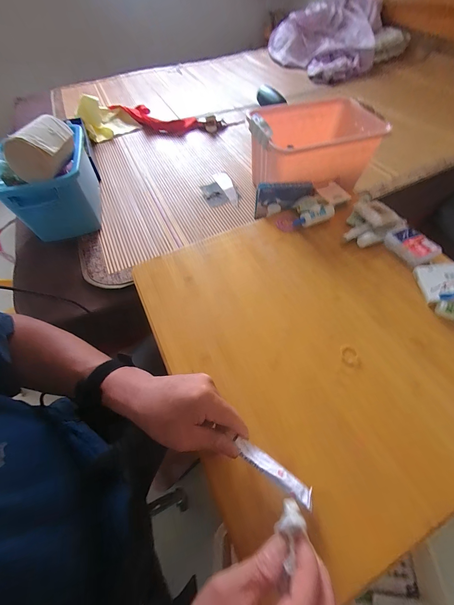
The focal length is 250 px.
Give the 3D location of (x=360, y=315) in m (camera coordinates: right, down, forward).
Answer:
(0.234, 0.023, 0.435)

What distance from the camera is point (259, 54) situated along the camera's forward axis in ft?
4.872

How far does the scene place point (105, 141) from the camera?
953mm

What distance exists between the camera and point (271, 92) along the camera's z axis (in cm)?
102.3

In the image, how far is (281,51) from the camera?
144.4cm

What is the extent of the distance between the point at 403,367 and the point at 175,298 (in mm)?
393

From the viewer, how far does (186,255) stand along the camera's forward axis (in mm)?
535

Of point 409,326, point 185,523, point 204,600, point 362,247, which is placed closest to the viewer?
point 204,600

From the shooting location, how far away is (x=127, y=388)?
290mm

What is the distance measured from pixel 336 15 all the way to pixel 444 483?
220.7 cm

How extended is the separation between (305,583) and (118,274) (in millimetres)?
558

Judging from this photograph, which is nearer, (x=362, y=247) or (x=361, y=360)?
(x=361, y=360)

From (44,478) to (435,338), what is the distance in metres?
0.560

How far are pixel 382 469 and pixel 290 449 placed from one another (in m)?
0.111

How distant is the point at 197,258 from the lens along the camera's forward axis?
526 millimetres

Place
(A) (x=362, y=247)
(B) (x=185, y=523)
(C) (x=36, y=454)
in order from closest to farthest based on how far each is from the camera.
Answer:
(C) (x=36, y=454)
(A) (x=362, y=247)
(B) (x=185, y=523)

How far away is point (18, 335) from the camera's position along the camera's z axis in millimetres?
320

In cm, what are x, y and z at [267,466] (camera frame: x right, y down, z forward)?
(4.7, 19.3, 29.2)

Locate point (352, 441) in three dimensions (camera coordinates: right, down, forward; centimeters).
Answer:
(16.5, 18.4, 32.8)

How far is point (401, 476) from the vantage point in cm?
29.9

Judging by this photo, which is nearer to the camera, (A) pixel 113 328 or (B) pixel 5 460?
(B) pixel 5 460

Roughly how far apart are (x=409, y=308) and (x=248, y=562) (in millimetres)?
433

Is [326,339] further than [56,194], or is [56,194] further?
[56,194]
